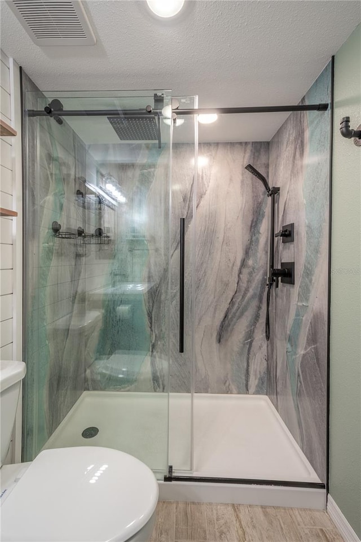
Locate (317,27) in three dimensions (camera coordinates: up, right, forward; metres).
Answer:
(1.11, 0.62, 1.23)

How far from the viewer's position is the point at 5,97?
144cm

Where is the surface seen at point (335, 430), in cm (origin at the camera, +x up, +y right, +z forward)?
(-82, 80, 139)

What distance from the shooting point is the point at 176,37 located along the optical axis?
128 centimetres

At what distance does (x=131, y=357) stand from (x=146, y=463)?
1.95 ft

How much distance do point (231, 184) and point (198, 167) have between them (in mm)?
336

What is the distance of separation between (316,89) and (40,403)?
99.2 inches

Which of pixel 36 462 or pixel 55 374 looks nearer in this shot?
pixel 36 462

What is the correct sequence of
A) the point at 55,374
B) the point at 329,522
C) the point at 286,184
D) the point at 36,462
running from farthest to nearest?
the point at 286,184 → the point at 55,374 → the point at 329,522 → the point at 36,462

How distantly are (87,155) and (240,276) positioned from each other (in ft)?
5.21

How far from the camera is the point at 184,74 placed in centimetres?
155

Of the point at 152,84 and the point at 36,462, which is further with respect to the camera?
the point at 152,84

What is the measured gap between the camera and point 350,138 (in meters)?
1.24

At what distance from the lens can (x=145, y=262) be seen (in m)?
1.55

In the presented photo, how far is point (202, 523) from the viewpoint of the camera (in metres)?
1.38

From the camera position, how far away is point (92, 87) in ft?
5.60

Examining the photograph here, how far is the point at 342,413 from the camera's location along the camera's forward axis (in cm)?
133

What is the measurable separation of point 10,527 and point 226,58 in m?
2.13

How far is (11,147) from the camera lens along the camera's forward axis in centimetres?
147

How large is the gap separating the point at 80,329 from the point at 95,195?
33.2 inches

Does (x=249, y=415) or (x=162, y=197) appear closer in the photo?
(x=162, y=197)

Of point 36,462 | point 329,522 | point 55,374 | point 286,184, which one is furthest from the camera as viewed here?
point 286,184

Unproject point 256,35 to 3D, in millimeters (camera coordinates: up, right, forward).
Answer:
(1108, 358, 1271)
